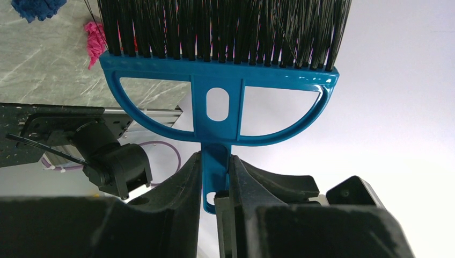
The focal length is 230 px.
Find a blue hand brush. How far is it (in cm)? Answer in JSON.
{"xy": [225, 44], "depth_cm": 9.8}
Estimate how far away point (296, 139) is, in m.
0.56
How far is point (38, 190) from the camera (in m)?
0.47
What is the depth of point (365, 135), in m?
0.51
